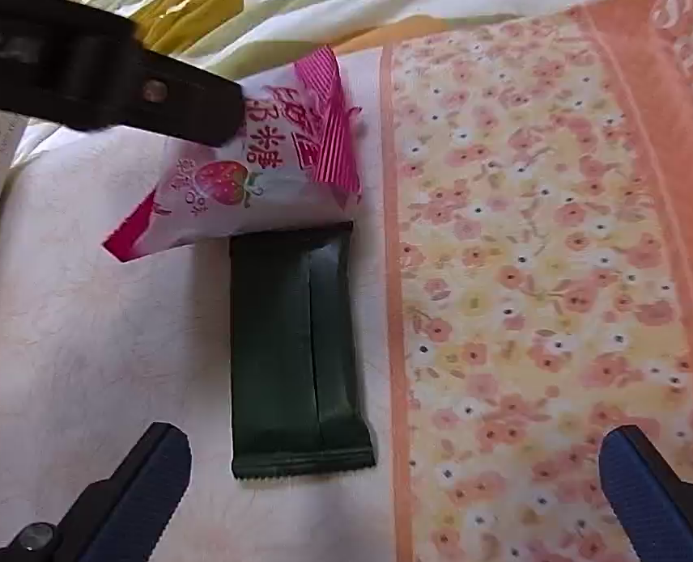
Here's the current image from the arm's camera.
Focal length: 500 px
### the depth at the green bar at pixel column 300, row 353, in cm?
16.9 cm

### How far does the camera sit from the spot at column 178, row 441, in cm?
10.5 cm

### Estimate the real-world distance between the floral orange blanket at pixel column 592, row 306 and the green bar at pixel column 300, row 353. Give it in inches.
4.0 in

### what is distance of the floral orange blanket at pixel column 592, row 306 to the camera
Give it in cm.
15.3 cm

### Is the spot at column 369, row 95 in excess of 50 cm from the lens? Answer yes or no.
no

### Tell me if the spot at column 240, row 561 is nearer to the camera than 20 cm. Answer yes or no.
yes

